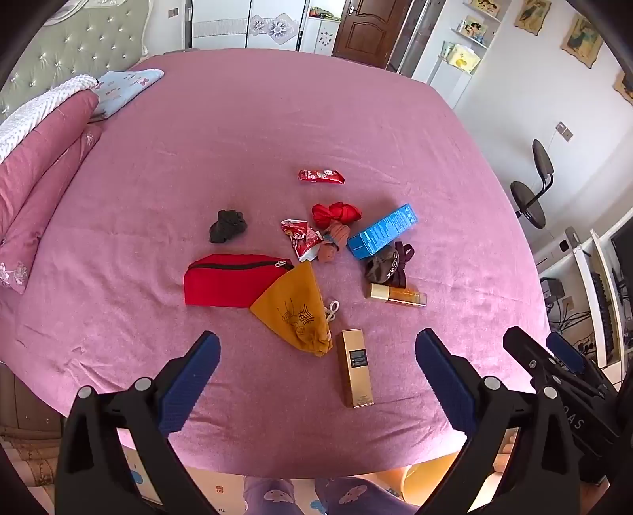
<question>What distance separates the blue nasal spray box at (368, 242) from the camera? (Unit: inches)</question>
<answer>It's roughly 17.2 inches from the lens.</answer>
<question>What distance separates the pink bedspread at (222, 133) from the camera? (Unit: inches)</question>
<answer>It's roughly 23.3 inches from the lens.</answer>
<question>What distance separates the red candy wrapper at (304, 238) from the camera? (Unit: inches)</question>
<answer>It's roughly 18.1 inches from the lens.</answer>
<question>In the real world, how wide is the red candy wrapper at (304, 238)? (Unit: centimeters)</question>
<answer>roughly 4.9 centimeters</answer>
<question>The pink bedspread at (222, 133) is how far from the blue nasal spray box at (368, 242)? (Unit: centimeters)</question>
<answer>Estimated: 52.0 centimeters.</answer>
